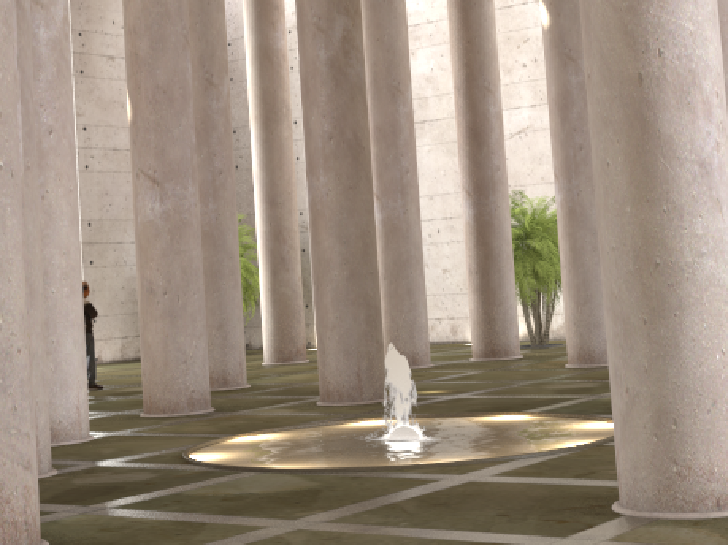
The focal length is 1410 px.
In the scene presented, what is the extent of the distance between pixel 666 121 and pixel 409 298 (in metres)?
14.6

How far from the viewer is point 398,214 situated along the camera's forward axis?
22.4 meters

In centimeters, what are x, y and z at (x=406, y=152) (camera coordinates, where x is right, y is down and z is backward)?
(69, -193, -2252)

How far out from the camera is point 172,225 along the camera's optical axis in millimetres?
16571

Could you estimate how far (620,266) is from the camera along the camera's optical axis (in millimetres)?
8079

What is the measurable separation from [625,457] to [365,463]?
3355 mm

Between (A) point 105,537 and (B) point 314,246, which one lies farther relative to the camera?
(B) point 314,246

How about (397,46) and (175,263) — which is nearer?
(175,263)

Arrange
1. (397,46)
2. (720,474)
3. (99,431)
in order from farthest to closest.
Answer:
(397,46) → (99,431) → (720,474)

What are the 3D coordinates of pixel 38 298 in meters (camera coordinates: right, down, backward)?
(-2.69, 0.21, -11.63)

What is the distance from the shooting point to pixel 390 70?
22465 millimetres

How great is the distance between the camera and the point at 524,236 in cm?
2604

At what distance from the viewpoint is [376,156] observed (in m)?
22.5

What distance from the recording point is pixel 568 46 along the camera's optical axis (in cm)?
2024

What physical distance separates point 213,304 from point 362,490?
10888 millimetres

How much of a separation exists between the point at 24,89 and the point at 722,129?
238 inches

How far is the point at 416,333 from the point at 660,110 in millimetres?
14711

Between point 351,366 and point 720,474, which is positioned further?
point 351,366

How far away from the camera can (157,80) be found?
16.6 meters

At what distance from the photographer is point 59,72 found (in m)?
14.2

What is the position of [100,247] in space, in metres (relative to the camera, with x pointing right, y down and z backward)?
(-5.81, -0.55, -30.99)

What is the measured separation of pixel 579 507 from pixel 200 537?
7.32 feet

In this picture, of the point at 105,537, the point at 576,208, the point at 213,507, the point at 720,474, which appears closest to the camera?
the point at 720,474
